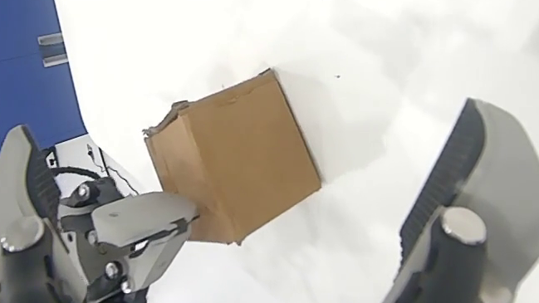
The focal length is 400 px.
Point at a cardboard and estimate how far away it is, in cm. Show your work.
Position in the image: (233, 152)
Endpoints: (204, 98), (260, 226)
Apparent size = sqrt((260 - 204)**2 + (226 - 98)**2) = 140 px
Physical size ~ 8.7 cm
Depth = focal length * physical size / apparent size = 400 * 8.7 / 140 = 24.9 cm
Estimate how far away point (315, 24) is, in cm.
24.2
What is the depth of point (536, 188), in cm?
7.7
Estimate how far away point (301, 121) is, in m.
0.274
